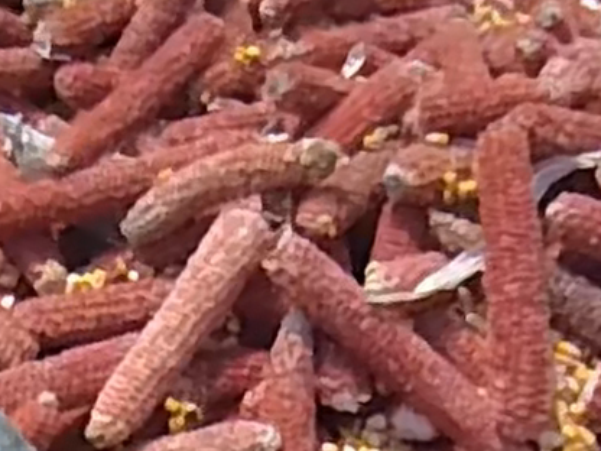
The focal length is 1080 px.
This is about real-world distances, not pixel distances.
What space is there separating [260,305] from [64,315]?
0.112 m

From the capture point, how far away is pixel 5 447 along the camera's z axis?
445 millimetres

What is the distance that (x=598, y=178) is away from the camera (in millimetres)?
579

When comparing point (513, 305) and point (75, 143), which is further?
point (75, 143)

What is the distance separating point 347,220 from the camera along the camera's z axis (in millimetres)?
572

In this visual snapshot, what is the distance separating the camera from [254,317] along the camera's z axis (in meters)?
0.591

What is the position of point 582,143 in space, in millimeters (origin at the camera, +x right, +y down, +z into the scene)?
(145, -42, 581)

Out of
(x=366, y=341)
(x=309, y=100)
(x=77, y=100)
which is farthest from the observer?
(x=77, y=100)

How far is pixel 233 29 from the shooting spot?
2.544 feet

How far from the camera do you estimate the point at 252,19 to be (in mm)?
789

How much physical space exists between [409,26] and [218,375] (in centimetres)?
36.0

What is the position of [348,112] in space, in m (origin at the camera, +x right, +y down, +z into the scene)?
(0.026, -0.063, 0.614)

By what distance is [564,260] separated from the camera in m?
0.586

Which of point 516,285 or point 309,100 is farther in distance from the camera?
point 309,100

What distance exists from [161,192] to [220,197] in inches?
1.37

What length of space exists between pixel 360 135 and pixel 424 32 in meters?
0.237

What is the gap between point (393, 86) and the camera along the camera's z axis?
2.052 ft

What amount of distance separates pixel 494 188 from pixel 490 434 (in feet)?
0.393

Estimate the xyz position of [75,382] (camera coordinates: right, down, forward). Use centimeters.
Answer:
(-11.5, 8.0, 54.4)

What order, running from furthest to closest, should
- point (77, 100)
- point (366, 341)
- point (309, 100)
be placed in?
point (77, 100)
point (309, 100)
point (366, 341)

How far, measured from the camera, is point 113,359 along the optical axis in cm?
55.6

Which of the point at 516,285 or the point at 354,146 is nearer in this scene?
the point at 516,285

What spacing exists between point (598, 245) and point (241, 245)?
0.585 feet
